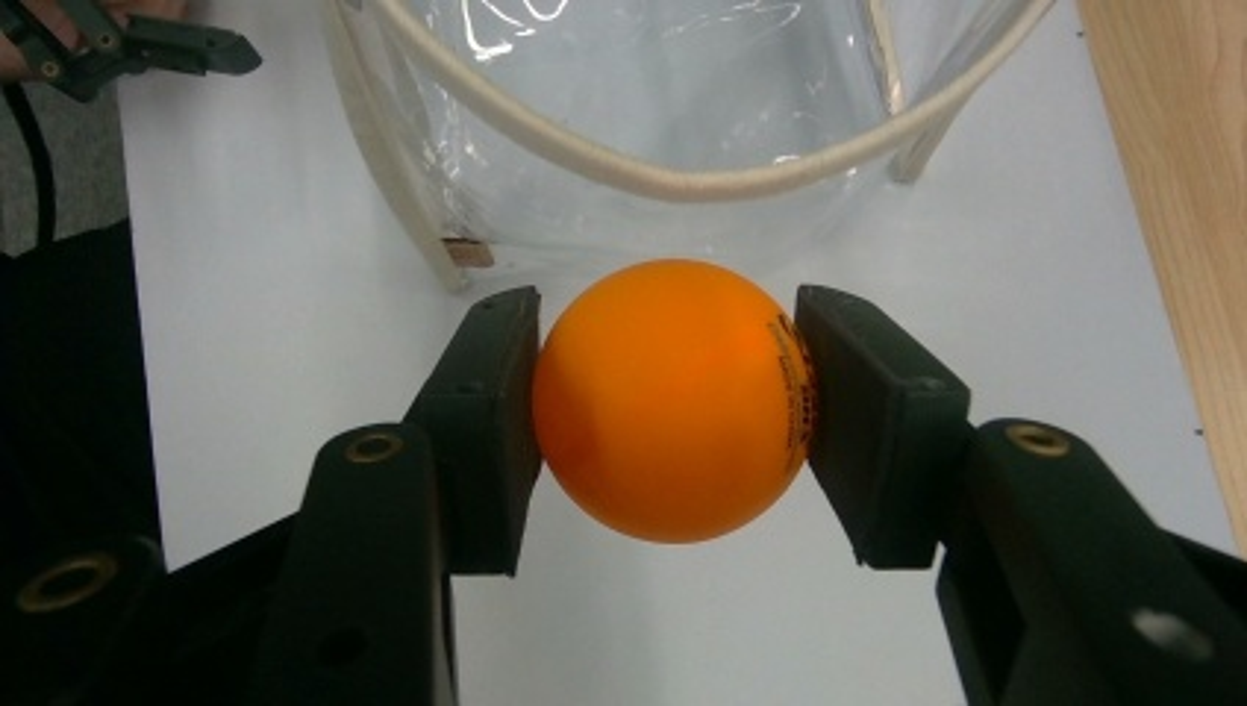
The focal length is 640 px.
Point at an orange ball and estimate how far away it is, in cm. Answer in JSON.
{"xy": [672, 378], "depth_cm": 8.6}
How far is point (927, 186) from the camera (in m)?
0.311
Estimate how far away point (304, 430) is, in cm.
31.6
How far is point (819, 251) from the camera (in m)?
0.311
